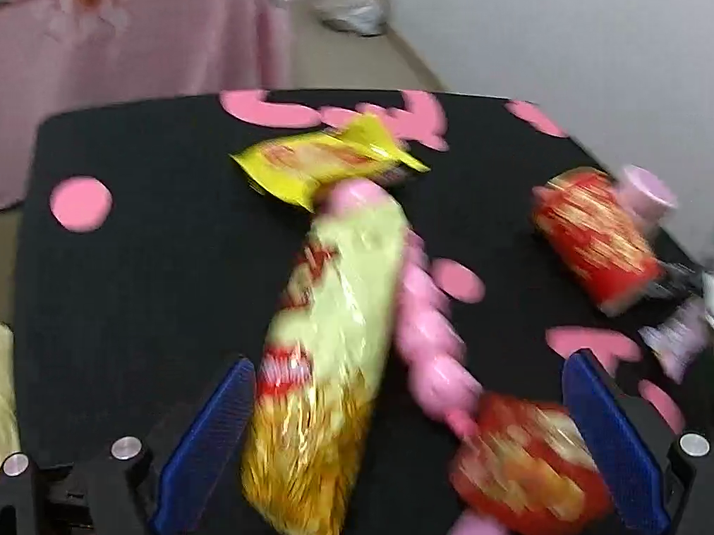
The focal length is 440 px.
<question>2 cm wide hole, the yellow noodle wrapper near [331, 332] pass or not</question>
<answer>No.</answer>
